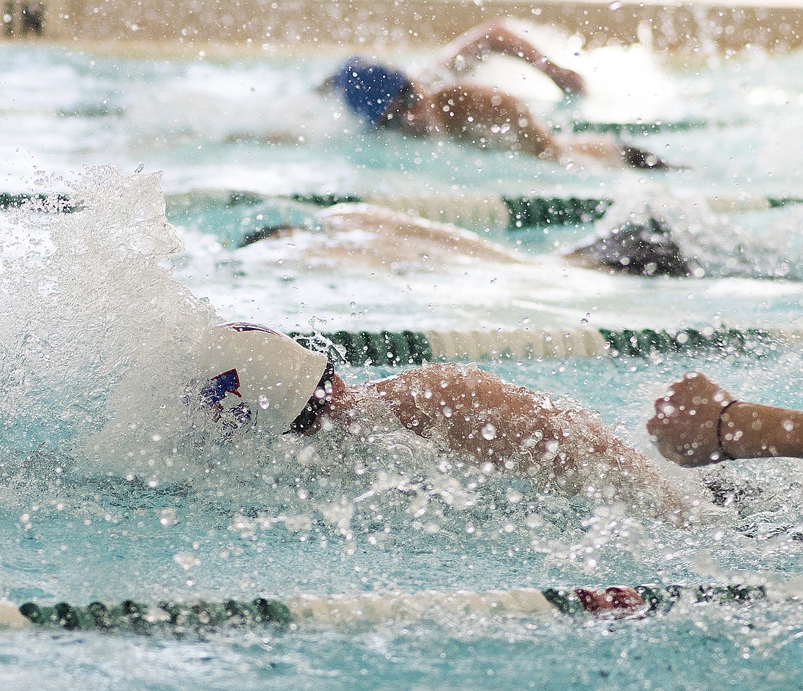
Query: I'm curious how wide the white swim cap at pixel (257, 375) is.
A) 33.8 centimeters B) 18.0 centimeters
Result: B
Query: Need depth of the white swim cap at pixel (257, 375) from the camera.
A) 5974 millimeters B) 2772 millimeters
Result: B
